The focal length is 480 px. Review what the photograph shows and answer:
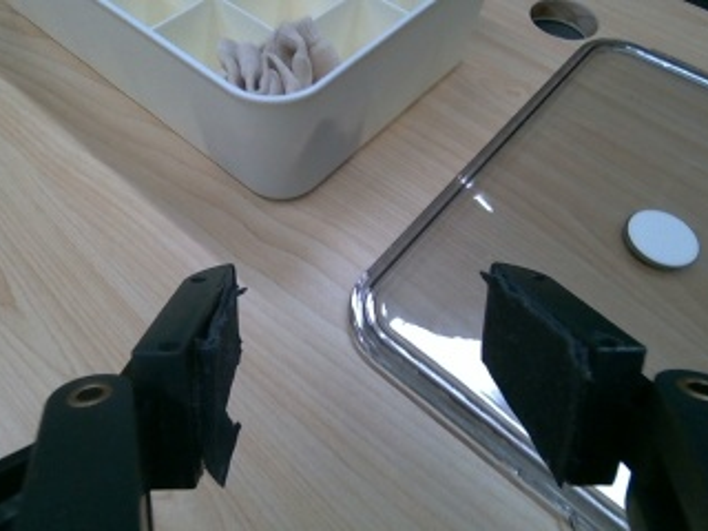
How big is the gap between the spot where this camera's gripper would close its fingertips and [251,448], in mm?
116

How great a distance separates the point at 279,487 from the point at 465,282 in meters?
0.128

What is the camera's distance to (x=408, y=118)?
0.298 metres

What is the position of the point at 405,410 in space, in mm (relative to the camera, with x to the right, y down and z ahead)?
(22, 62, 209)

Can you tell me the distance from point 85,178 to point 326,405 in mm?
181

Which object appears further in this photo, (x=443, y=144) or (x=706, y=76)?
(x=706, y=76)

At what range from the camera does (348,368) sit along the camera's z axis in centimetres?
21.6

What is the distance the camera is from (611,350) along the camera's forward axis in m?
0.068

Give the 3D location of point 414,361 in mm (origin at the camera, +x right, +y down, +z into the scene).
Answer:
(27, 43, 219)

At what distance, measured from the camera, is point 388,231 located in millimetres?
255

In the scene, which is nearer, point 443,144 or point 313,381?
point 313,381

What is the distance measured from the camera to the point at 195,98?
0.220 meters

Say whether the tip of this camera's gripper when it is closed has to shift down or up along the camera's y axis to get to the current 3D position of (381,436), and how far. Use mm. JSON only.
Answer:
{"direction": "down", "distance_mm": 65}

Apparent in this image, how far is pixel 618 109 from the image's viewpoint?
315 mm

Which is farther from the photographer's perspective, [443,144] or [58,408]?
[443,144]

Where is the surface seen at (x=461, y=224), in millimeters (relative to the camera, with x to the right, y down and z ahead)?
(57, -22, 260)

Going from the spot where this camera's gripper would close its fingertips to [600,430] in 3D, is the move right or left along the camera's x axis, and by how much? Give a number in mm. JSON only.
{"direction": "right", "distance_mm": 34}

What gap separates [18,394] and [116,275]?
0.066m

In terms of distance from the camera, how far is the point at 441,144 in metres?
0.289

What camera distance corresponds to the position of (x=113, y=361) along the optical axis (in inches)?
8.17

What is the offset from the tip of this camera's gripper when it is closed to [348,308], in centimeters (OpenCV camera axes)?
(-0.4, 1.4, 11.8)

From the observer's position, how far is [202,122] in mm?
238

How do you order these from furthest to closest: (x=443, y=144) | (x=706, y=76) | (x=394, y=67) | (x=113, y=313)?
1. (x=706, y=76)
2. (x=443, y=144)
3. (x=394, y=67)
4. (x=113, y=313)

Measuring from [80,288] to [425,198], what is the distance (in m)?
0.183

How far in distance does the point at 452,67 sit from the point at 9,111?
27.5 centimetres

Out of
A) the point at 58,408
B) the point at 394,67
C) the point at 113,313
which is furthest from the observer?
the point at 394,67

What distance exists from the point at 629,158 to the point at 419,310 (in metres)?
0.168
